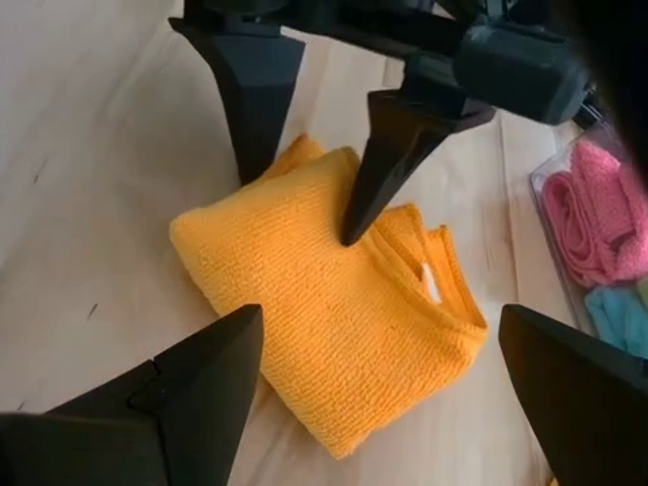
1. I need to know: is the spot at (42, 101) over 9 centimetres from the camera?
yep
2. I need to know: is the spot at (15, 50) over 13 centimetres from the camera?
yep
3. I need to know: is the spot at (382, 374) over 30 centimetres from the camera?
nope
4. I need to know: is the spot at (412, 226) over 30 centimetres from the camera?
nope
5. I need to know: is the spot at (382, 83) over 15 centimetres from the camera?
yep
6. I need to know: is the spot at (498, 388) over 60 centimetres from the camera?
nope
7. Compute the depth of the spot at (289, 319) in camera coordinates. Round it. Spell it out.
eighteen centimetres
8. distance from the spot at (42, 101) to the spot at (289, 319)? Round it. Spell it out.
thirteen centimetres
